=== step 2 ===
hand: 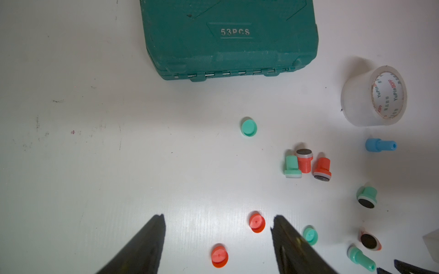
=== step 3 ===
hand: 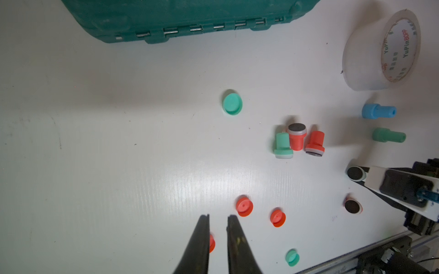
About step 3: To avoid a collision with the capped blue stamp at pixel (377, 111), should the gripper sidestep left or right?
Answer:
Left
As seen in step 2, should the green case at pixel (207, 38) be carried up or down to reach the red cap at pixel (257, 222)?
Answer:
Down
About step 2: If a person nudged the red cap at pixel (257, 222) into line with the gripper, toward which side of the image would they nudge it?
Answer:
Left
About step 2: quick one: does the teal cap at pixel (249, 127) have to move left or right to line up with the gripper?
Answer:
Left
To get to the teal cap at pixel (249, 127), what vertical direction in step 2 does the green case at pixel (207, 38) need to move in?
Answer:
Down
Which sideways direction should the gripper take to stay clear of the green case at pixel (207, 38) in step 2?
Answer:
Right
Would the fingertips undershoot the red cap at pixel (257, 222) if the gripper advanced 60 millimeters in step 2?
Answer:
Yes
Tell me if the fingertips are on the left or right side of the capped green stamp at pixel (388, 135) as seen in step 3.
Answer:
Left
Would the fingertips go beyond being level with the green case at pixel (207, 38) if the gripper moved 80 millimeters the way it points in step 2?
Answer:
No
